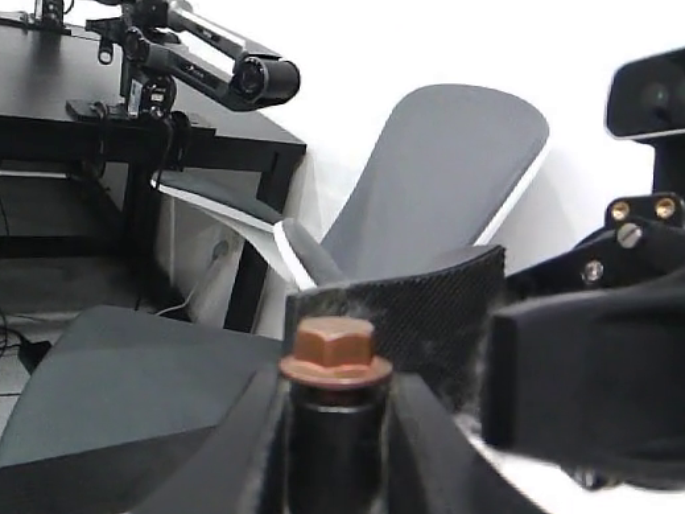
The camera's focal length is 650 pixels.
depth to the spot at pixel (115,297): 1722 millimetres
depth of the spot at pixel (4,73): 1193 millimetres
the spot at pixel (573,395) depth: 99 millimetres
the black sleeve at (331,486) distance from viewpoint: 105 millimetres
